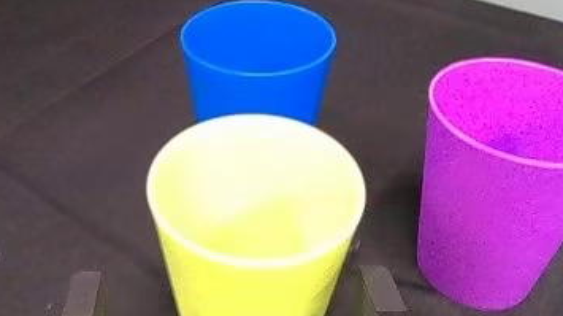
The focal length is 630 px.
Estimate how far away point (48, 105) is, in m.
0.362
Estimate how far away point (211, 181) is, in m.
0.210
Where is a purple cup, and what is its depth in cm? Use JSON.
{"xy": [527, 138], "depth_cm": 24.6}
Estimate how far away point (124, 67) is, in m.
0.396
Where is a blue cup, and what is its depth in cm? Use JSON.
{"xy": [259, 54], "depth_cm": 29.9}
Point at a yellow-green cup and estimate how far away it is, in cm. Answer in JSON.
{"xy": [256, 194], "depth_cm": 21.8}
